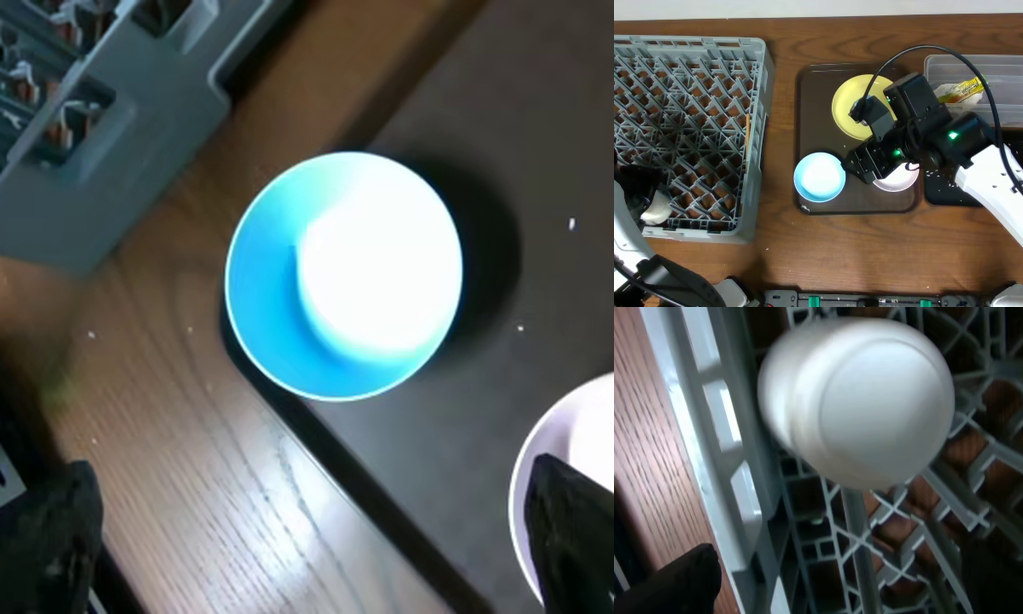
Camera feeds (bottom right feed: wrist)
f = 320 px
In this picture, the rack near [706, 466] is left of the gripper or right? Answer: left
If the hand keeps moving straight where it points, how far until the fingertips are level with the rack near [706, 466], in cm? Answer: approximately 3.8 centimetres
